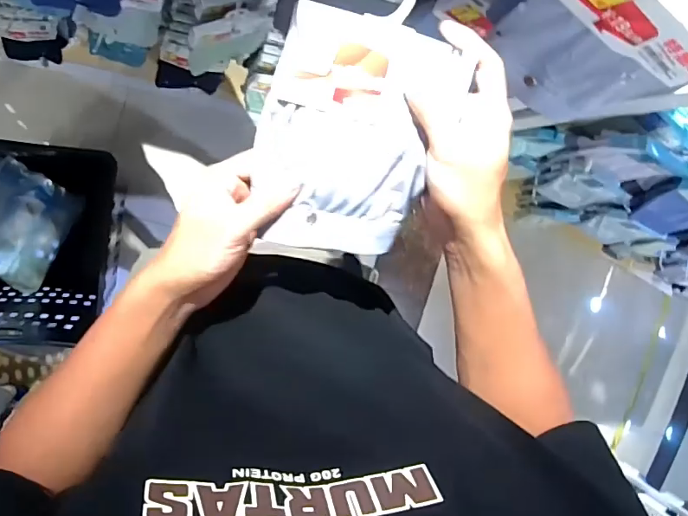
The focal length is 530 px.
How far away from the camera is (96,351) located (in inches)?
13.80

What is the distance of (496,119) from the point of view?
0.345 m

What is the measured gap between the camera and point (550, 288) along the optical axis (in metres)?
1.867

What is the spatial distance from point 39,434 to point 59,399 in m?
0.034

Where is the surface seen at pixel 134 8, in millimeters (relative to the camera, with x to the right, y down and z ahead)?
(-290, -369, 667)

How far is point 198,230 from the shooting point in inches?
13.92

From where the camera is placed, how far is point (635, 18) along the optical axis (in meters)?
0.286

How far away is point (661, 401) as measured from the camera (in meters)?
2.420

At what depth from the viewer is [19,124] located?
1.361 meters

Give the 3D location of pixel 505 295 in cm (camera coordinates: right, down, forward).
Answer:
(11.7, 2.6, 37.1)

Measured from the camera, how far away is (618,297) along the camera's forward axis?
2087 mm

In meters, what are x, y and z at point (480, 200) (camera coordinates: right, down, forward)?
(0.090, -0.038, 0.341)

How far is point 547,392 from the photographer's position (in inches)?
15.65
